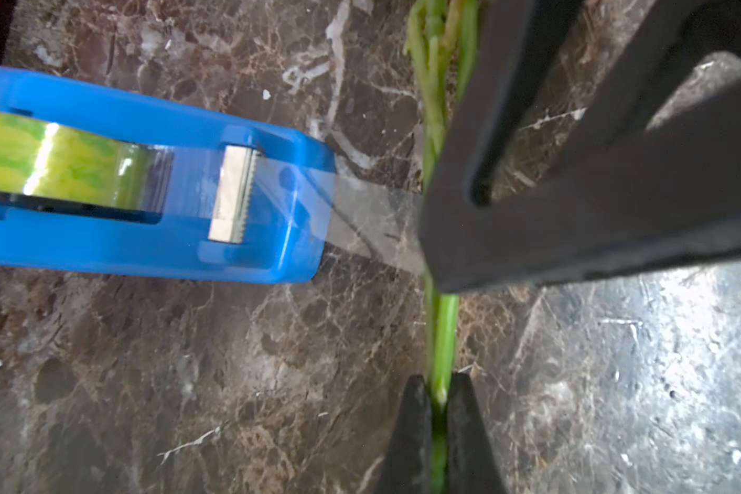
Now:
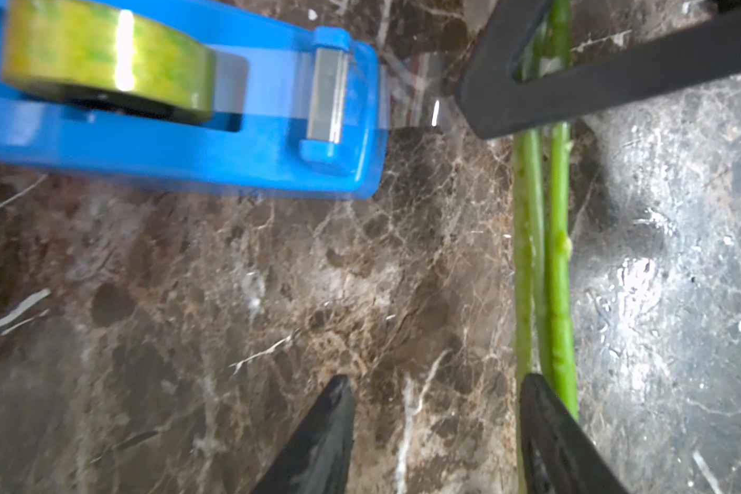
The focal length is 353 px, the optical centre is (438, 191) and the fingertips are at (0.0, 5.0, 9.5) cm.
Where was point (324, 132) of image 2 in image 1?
[225, 232]
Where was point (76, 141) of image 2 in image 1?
out of view
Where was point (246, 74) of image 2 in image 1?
[170, 167]
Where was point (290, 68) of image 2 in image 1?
[208, 163]
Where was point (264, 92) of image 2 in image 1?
[184, 185]
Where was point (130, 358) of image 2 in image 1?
[64, 439]
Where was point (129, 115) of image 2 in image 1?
[48, 211]
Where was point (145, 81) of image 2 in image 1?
[46, 183]
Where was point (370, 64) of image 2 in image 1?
[299, 151]
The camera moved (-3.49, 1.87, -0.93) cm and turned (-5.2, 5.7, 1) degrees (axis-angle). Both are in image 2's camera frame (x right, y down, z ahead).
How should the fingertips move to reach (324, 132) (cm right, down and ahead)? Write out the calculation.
Match in image 1: (225, 232)
Lens distortion: small
Corrected for the turn = (225, 232) rotated by (5.2, -5.7, -1) degrees = (176, 206)
Shift in x = 176 - 324 = -148 px
Pixels from centre = 176 - 438 = -262 px
Depth = (focal length × move right - pixels from centre × move ahead) / shift = (353 × (-3.49) - (-262) × (-0.93)) / (-148) = (-1231.97 - 243.66) / (-148) = -1475.63 / (-148) = 10.0 cm
Right of the camera ≈ -3.2 cm
Down from the camera ≈ -1.5 cm
From the fingertips = (right, down, depth) - fingertips = (-3.2, -1.5, 10.0) - (0.0, 5.0, 9.5) = (-3.2, -6.5, 0.5) cm
Would closing now pinch that exact spot? no
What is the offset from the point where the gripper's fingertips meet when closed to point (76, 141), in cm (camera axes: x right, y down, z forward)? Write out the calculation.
Match in image 1: out of view, so can't triangulate
Depth ≈ 9.4 cm
Right of the camera = (x - centre x) × depth / focal length = (76 - 438) × 9.4 / 353 = -9.6 cm
Down from the camera = (y - centre y) × depth / focal length = (141 - 191) × 9.4 / 353 = -1.3 cm
From the fingertips = (right, down, depth) - fingertips = (-9.6, -1.3, 9.4) - (0.0, 5.0, 9.5) = (-9.6, -6.3, -0.1) cm
Would closing now pinch that exact spot? no
